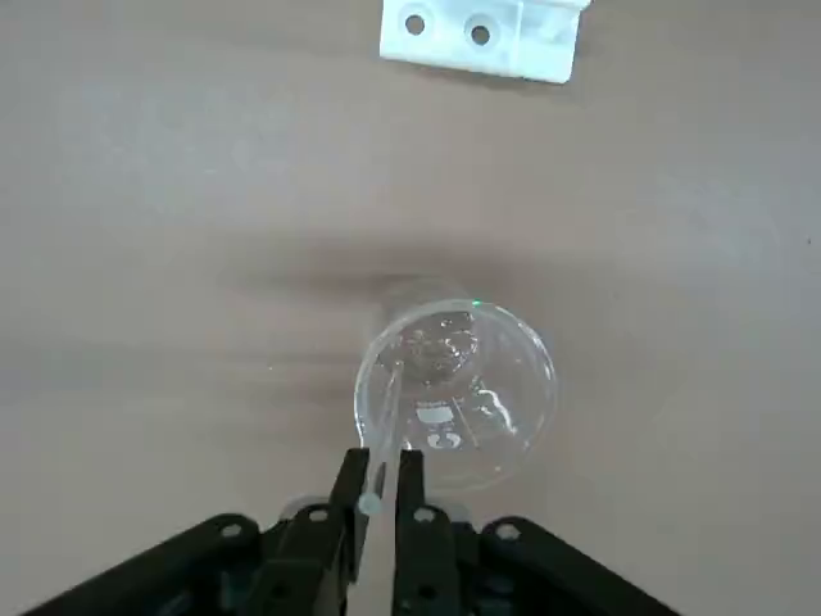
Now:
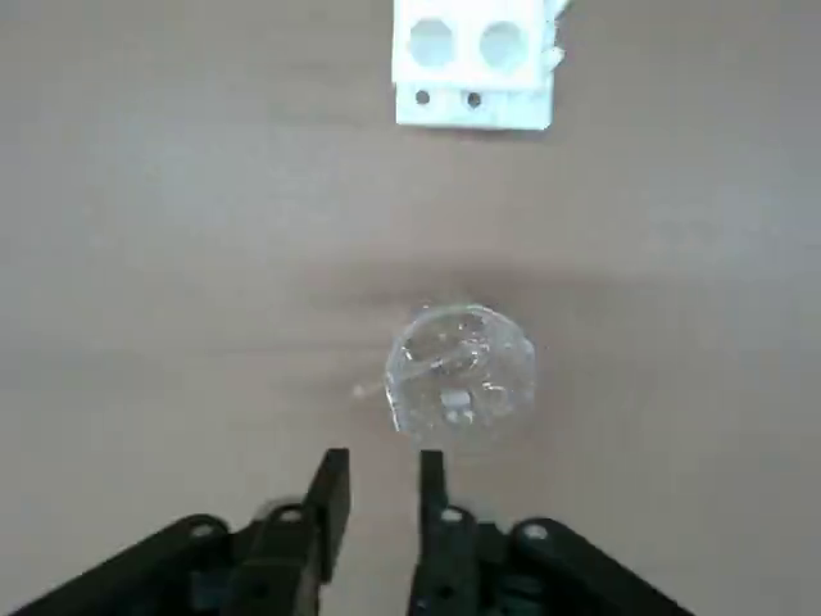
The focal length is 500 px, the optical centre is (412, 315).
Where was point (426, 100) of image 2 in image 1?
[420, 29]
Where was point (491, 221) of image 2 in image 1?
[491, 192]
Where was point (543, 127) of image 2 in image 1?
[563, 79]
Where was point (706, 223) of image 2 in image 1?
[738, 213]
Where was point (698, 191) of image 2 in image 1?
[733, 174]
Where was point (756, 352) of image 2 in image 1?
[776, 364]
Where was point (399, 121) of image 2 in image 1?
[383, 54]
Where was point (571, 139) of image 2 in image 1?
[594, 97]
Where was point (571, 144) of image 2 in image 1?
[593, 103]
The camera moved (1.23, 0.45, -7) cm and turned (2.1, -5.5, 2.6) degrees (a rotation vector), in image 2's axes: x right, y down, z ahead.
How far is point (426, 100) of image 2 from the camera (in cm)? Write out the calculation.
In image 1: (420, 29)
Lens distortion: small
Without the rotation = (420, 29) rotated by (-2.1, 5.5, -2.6) degrees = (455, 50)
Parallax in y = 50 − 100 = -50 px
Pixels from centre = 50 − 315 = -265 px
Depth = (focal length × move down − pixels from centre × move ahead) ÷ parallax = (500 × 0.45 − (-265) × (-7)) ÷ (-50) = (225 − 1855) ÷ (-50) = -1630 ÷ (-50) = 32.6 cm
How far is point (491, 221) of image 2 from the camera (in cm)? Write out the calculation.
In image 1: (491, 192)
Lens distortion: small
Without the rotation = (491, 192) rotated by (-2.1, 5.5, -2.6) degrees = (535, 205)
Parallax in x = 535 − 491 = 44 px
Pixels from centre = 535 − 412 = 123 px
Depth = (focal length × move right − pixels from centre × move ahead) ÷ parallax = (500 × 1.23 − 123 × (-7)) ÷ 44 = (615 − (-861)) ÷ 44 = 1476 ÷ 44 = 33.5 cm
